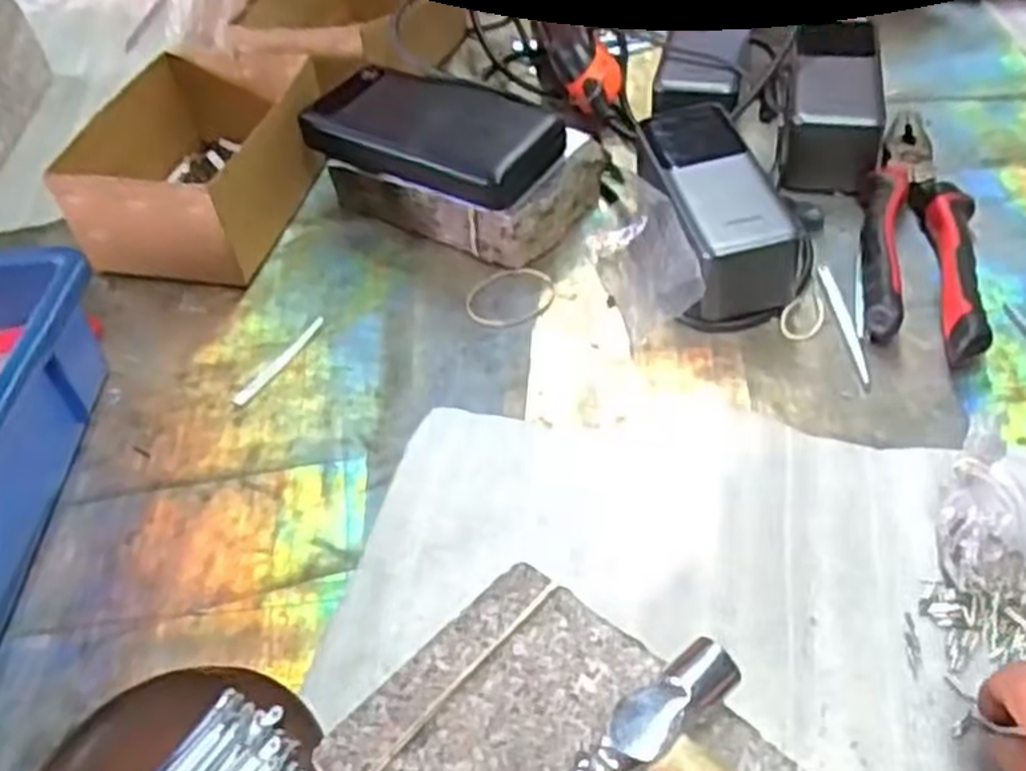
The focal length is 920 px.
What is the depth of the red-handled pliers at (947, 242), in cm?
52.1
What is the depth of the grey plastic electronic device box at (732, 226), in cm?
52.1
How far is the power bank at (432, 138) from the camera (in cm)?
55.0
